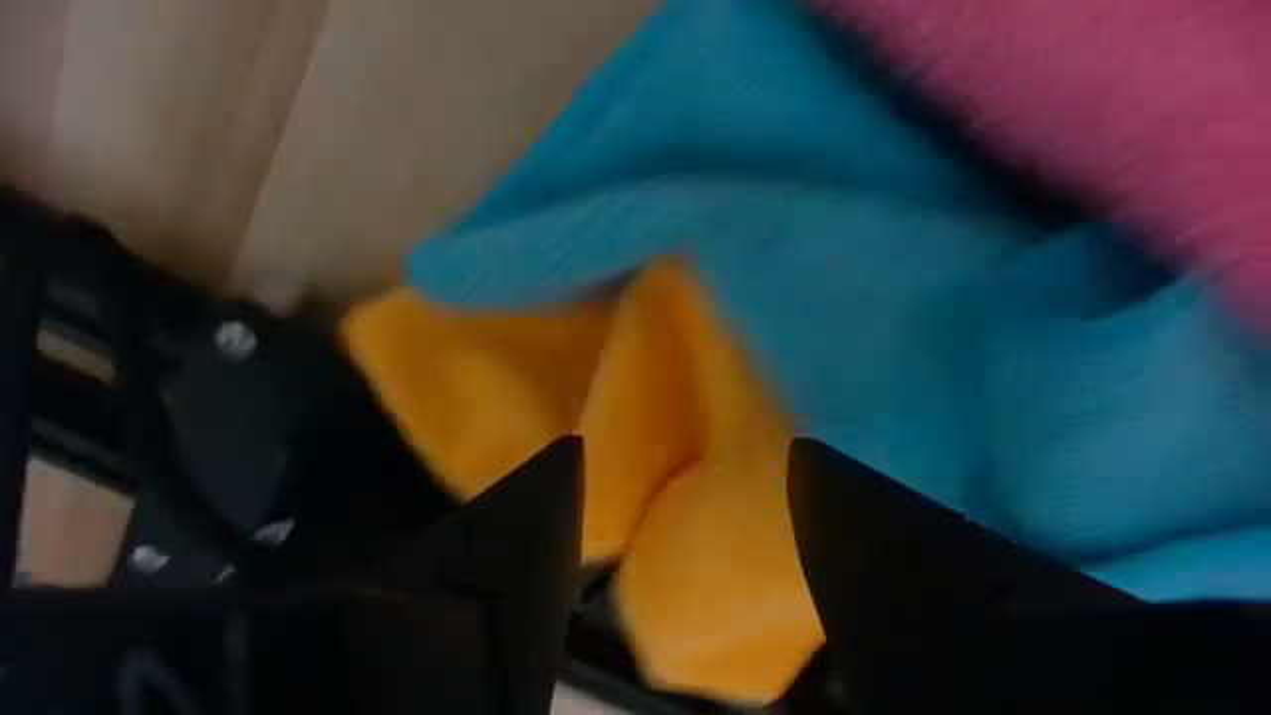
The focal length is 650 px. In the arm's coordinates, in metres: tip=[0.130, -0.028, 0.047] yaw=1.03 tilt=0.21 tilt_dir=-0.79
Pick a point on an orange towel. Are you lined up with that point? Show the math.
Orange towel: at (676, 477)
Where the gripper would land: (698, 409)
Gap right in the picture ≈ -0.004 m
Gap up in the picture ≈ -0.016 m
Picture right, in the arm's axes = (cos(yaw), sin(yaw)) = (cos(1.03), sin(1.03)) = (0.515, 0.857)
Picture up, in the arm's axes = (-sin(yaw), cos(yaw)) = (-0.857, 0.515)
Move = gap right * picture right + gap up * picture up = -0.004 * (0.515, 0.857) + (-0.016) * (-0.857, 0.515) = (0.012, -0.012) m
Goal = tip + move = (0.130, -0.028) + (0.012, -0.012) = (0.142, -0.040) m
Length of the move = sqrt(0.012^2 + (-0.012)^2) = 0.017 m
Lined up (within 0.02 m)? 0.017 < 0.02, so yes
